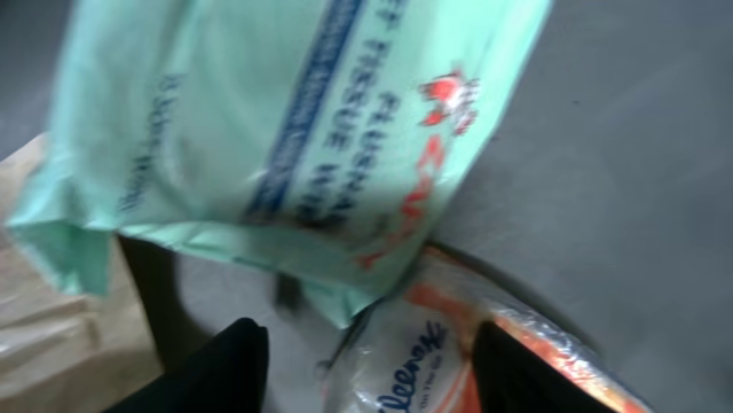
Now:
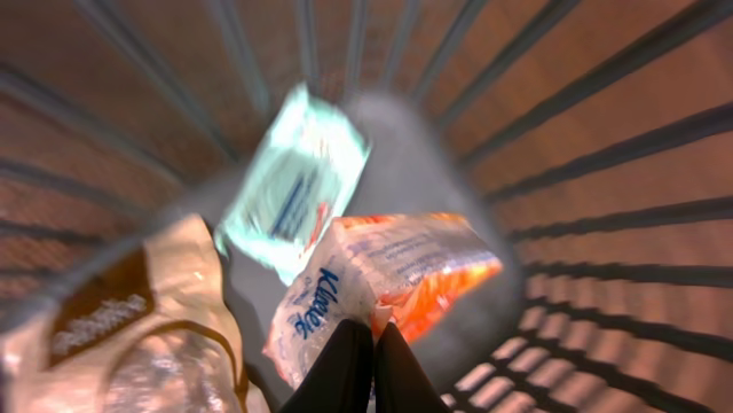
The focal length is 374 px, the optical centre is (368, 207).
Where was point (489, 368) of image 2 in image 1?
out of view
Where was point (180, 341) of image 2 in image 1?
out of view
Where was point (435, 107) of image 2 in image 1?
out of view
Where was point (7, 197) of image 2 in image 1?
out of view
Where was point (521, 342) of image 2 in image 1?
out of view
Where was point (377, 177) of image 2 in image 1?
out of view
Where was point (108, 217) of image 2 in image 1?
out of view
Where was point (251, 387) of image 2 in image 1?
out of view
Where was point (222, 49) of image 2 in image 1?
out of view
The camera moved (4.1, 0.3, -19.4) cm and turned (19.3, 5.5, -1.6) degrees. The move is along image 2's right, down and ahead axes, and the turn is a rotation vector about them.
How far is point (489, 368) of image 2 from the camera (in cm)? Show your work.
Match in image 1: out of view, so can't triangulate
Estimated depth ≈ 26.7 cm
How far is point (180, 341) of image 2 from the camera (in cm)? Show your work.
Match in image 1: out of view, so can't triangulate
Estimated depth ≈ 23.1 cm
